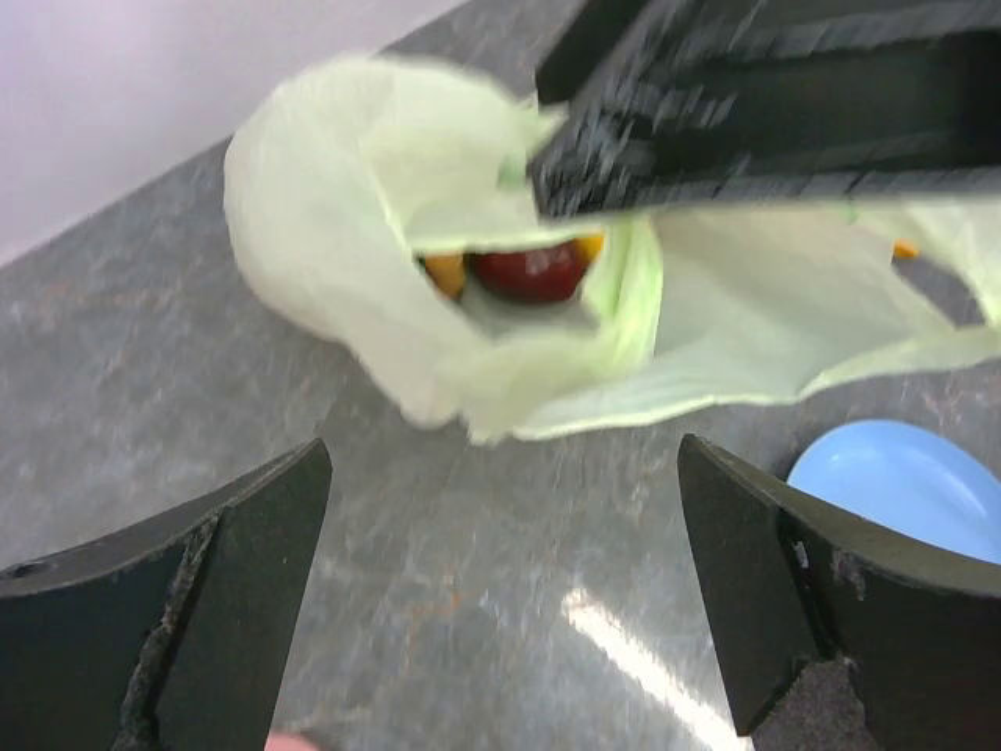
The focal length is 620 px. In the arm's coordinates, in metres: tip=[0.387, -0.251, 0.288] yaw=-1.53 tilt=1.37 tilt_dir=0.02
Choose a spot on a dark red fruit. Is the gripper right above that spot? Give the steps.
Dark red fruit: at (543, 274)
Going straight down, the gripper lands at: (466, 609)
Gap right in the image ≈ 0.047 m
Gap up in the image ≈ 0.222 m
Image right, in the arm's axes = (cos(yaw), sin(yaw)) = (cos(-1.53), sin(-1.53)) = (0.041, -0.999)
Image up, in the arm's axes = (-sin(yaw), cos(yaw)) = (0.999, 0.041)
Move = gap right × image right + gap up × image up = 0.047 × (0.041, -0.999) + 0.222 × (0.999, 0.041) = (0.224, -0.038) m
New position = tip + move = (0.387, -0.251) + (0.224, -0.038) = (0.611, -0.289) m
Distance to move = √(0.224² + (-0.038)²) = 0.227 m
Lined up (within 0.02 m)? 0.227 ≥ 0.02, so no
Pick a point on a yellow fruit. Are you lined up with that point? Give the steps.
Yellow fruit: at (446, 269)
Going straight down, the gripper lands at: (466, 609)
Gap right in the image ≈ -0.024 m
Gap up in the image ≈ 0.230 m
Image right, in the arm's axes = (cos(yaw), sin(yaw)) = (cos(-1.53), sin(-1.53)) = (0.041, -0.999)
Image up, in the arm's axes = (-sin(yaw), cos(yaw)) = (0.999, 0.041)
Move = gap right × image right + gap up × image up = -0.024 × (0.041, -0.999) + 0.230 × (0.999, 0.041) = (0.229, 0.033) m
New position = tip + move = (0.387, -0.251) + (0.229, 0.033) = (0.616, -0.218) m
Distance to move = √(0.229² + 0.033²) = 0.231 m
Lined up (within 0.02 m)? 0.231 ≥ 0.02, so no
